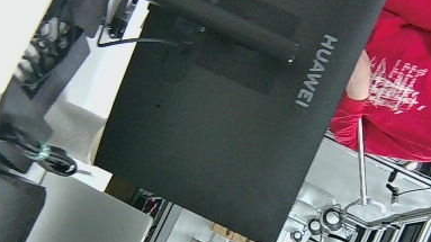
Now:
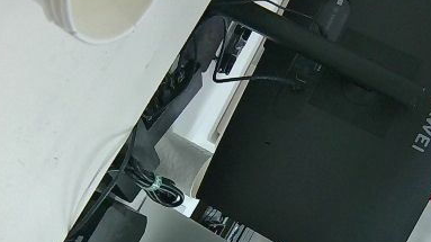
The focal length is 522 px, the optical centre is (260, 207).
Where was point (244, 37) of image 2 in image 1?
[133, 1]
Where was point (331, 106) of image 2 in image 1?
[217, 66]
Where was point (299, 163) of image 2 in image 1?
[191, 124]
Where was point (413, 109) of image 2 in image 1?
[293, 66]
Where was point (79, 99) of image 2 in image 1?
out of view
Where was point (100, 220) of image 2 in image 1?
out of view
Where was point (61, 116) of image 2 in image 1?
out of view
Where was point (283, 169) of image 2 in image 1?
[175, 131]
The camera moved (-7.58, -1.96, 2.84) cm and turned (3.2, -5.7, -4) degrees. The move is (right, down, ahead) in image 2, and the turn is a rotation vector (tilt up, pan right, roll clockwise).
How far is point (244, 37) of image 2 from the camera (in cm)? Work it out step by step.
Match in image 1: (133, 1)
Lens distortion: small
Corrected for the turn = (133, 1) rotated by (-3.2, 5.7, 4) degrees = (202, 31)
Parallax in x = 202 - 244 = -42 px
Pixels from centre = 202 - 260 = -58 px
Depth = (focal length * move right - pixels from centre * move ahead) / parallax = (522 * (-7.58) - (-58) * 2.84) / (-42) = (-3956.76 - (-164.72)) / (-42) = -3792.04 / (-42) = 90.3 cm
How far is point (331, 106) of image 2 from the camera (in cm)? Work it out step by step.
Match in image 1: (217, 66)
Lens distortion: small
Corrected for the turn = (217, 66) rotated by (-3.2, 5.7, 4) degrees = (278, 96)
Parallax in x = 278 - 331 = -53 px
Pixels from centre = 278 - 260 = 18 px
Depth = (focal length * move right - pixels from centre * move ahead) / parallax = (522 * (-7.58) - 18 * 2.84) / (-53) = (-3956.76 - 51.12) / (-53) = -4007.88 / (-53) = 75.6 cm
